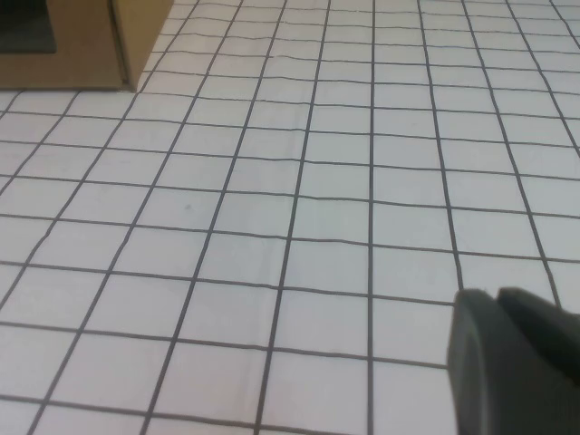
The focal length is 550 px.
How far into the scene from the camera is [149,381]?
25.5 centimetres

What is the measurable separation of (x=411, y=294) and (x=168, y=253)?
0.139m

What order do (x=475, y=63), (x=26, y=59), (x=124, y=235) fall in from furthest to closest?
(x=475, y=63) → (x=26, y=59) → (x=124, y=235)

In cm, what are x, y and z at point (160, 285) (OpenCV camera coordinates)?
(-6.6, 3.4, 29.8)

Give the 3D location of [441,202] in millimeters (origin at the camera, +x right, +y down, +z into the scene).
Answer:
(100, -13, 347)

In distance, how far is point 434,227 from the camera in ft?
1.080

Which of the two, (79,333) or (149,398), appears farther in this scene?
(79,333)

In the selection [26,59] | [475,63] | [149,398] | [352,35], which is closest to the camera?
[149,398]

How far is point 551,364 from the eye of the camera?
8.4 centimetres

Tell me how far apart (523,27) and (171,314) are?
46.0cm

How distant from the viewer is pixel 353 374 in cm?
25.5

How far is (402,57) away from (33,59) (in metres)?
0.313

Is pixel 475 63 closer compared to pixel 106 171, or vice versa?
pixel 106 171

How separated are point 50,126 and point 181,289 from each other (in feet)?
0.682

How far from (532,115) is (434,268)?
7.54 inches

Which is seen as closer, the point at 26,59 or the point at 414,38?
the point at 26,59

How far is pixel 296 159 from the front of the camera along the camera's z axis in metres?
0.384

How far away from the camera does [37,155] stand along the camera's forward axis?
1.291ft

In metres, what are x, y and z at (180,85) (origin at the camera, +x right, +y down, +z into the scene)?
(-0.087, -0.118, 0.467)

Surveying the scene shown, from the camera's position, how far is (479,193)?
352mm

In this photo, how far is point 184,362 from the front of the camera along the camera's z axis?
26.2 cm

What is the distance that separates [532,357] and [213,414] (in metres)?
0.182

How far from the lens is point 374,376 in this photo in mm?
254
